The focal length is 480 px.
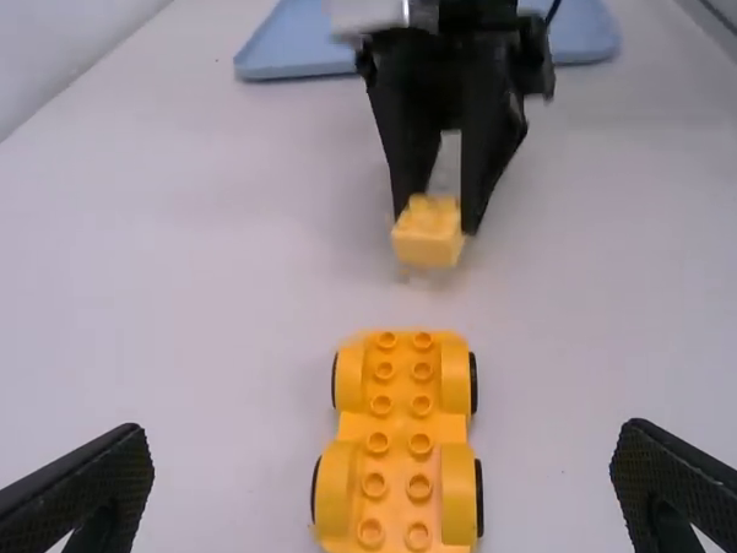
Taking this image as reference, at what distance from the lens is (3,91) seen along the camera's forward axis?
19.18 inches

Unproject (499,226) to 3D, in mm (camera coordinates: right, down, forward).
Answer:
(81, -31, 295)

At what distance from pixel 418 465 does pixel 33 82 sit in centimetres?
58.3

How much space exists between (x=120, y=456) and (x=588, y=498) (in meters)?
0.169

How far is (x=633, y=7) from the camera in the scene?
0.508 metres

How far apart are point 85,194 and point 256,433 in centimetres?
27.0

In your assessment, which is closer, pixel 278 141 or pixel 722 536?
pixel 722 536

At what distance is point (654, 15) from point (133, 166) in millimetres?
535

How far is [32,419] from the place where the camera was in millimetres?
239

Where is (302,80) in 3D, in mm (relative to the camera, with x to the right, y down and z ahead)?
(-66, -195, 475)

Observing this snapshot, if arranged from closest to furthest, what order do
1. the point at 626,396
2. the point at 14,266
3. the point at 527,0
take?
1. the point at 626,396
2. the point at 14,266
3. the point at 527,0

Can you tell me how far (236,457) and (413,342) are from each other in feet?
0.307

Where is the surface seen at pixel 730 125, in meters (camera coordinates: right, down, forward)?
(0.263, -0.110, 0.338)

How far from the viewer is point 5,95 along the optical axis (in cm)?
48.9

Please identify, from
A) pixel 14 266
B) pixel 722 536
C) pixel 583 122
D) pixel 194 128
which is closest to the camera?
pixel 722 536

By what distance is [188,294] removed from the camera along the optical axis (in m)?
0.286

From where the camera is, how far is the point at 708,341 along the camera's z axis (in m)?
0.221

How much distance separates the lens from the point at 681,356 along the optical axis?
21.8 centimetres

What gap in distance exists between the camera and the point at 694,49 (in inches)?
16.76

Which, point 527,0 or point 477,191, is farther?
point 527,0

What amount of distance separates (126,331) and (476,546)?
0.696 ft

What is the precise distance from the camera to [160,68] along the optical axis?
1.786 ft

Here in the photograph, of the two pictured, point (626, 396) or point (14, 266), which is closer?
point (626, 396)
